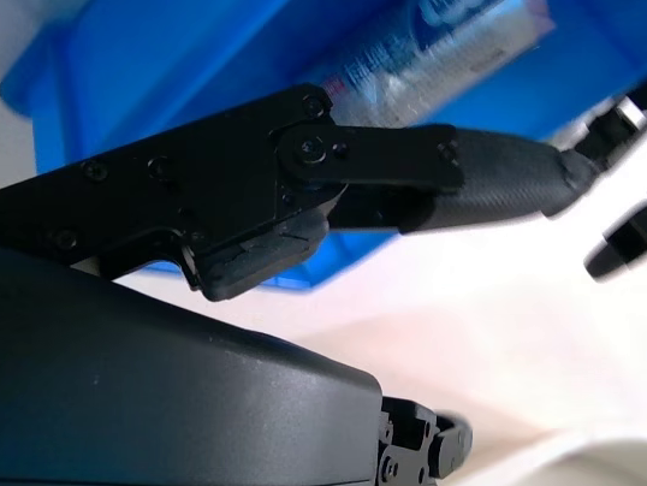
which one closer to camera, the point at (478, 116) or the point at (105, 78)? Use a full sentence.
Between the point at (478, 116) and the point at (105, 78), the one closer to the camera is the point at (105, 78).

Please report the distance between the lens and the point at (88, 142). Answer in metres. Use a full sentence.
The z-distance from the camera to the point at (88, 142) is 0.148 m.

Tell me if the point at (17, 194) is beyond 0.09 m from the camera.
nope

the depth at the point at (144, 27), in metres? Use a full sentence.
The point at (144, 27) has a depth from the camera of 0.141 m.

How far do you reckon the point at (105, 78) is from the point at (17, 194), in metres? Use a full sentence.
The point at (105, 78) and the point at (17, 194) are 0.091 m apart.

